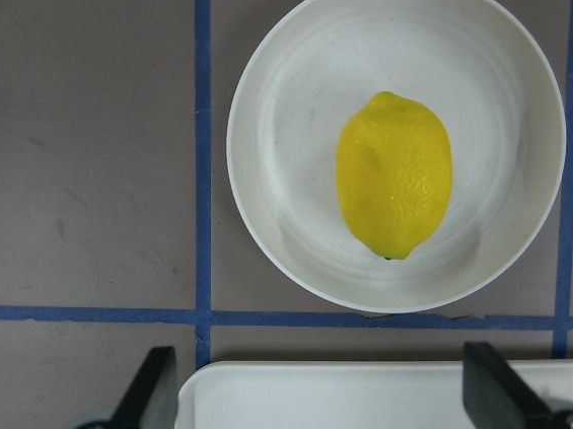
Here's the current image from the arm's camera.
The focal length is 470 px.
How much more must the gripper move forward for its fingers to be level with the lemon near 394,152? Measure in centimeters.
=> Close to 8.5 centimeters.
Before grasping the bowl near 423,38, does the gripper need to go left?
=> no
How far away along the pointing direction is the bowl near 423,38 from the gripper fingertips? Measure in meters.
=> Around 0.146 meters forward.
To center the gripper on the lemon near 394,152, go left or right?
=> Pretty sure it's right.
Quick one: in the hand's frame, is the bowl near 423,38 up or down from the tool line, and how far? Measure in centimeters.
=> Move the gripper 13.3 centimeters up.
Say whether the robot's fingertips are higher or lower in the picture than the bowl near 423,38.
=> In the picture, the robot's fingertips appear lower than the bowl near 423,38.
